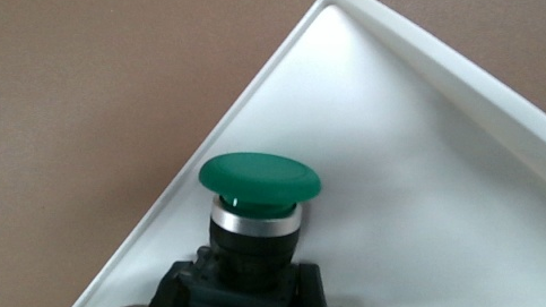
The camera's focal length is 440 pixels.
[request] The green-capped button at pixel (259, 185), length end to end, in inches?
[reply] Roughly 1.5 in.
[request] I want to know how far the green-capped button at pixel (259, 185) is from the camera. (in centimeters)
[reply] 13.7 cm or so.
